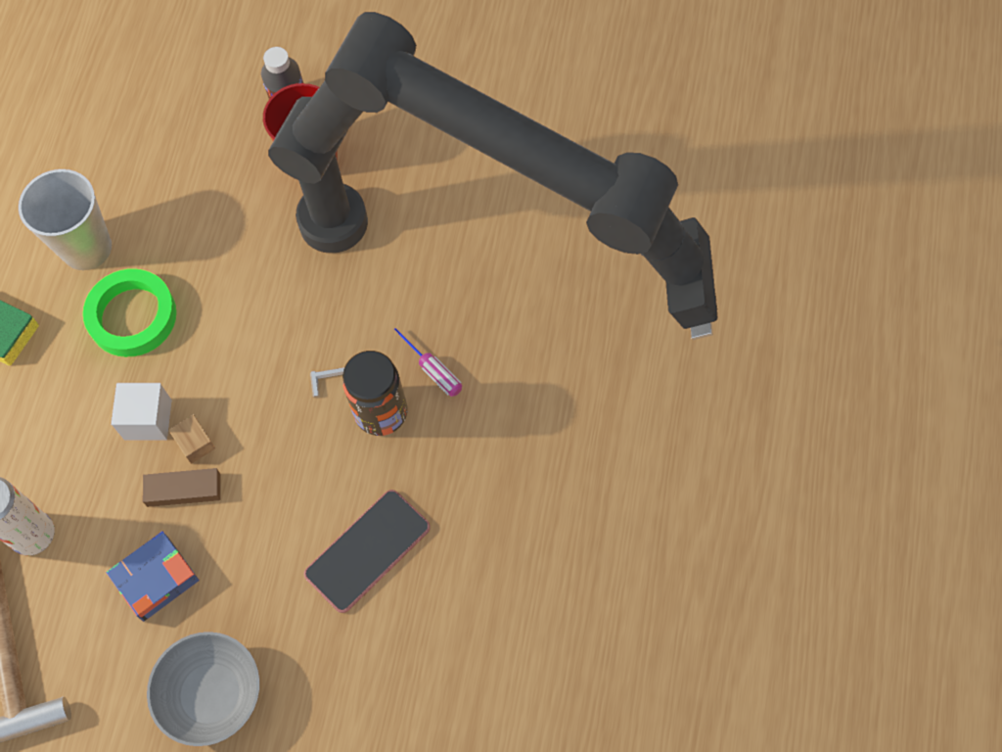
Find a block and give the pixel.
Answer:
(181,487)

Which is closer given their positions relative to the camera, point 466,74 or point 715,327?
point 715,327

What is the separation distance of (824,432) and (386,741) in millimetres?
610

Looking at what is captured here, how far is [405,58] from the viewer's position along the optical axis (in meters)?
1.32

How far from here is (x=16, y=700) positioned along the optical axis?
4.864ft

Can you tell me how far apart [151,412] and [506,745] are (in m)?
0.55

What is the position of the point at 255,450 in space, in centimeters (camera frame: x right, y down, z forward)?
(-28.9, 8.8, 161.1)

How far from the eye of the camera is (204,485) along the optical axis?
157.7 centimetres

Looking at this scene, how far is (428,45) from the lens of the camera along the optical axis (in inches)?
72.03

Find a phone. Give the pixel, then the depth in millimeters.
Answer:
(367, 550), 1550 millimeters

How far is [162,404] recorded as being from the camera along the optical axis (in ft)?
5.26

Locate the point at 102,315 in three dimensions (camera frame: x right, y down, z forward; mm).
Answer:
(-492, -74, 1688)

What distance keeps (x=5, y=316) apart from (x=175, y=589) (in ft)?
1.36

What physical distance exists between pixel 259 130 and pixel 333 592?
2.069 feet

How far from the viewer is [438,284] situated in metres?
1.69

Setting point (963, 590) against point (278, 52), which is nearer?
point (963, 590)

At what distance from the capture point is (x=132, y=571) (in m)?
1.53

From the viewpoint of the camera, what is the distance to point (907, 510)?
155.3cm

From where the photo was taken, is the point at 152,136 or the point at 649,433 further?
the point at 152,136
